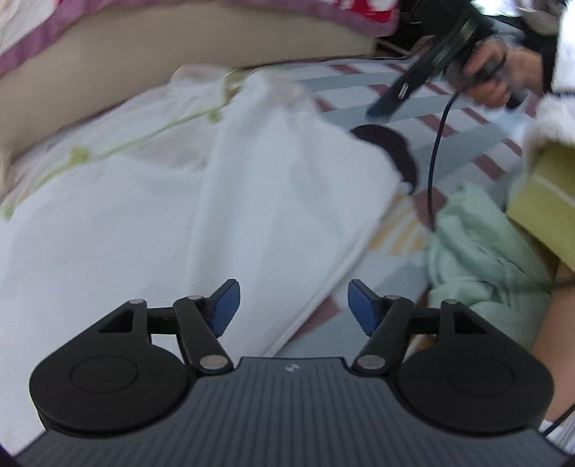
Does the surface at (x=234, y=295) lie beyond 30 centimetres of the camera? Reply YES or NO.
NO
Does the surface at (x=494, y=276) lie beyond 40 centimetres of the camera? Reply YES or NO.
NO
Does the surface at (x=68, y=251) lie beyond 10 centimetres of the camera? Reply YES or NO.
YES
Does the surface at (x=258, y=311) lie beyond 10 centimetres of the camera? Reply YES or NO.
YES
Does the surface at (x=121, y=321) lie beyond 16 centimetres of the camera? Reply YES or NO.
NO
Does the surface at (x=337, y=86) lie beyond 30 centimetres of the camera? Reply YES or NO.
YES
